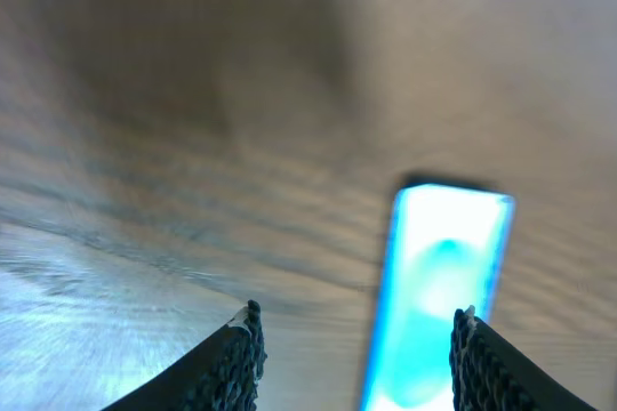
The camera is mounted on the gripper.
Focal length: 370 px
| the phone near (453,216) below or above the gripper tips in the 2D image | above |
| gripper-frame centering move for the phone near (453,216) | right: 51 mm, down: 23 mm |
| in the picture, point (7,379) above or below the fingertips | below |
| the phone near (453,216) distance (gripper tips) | 124 mm |
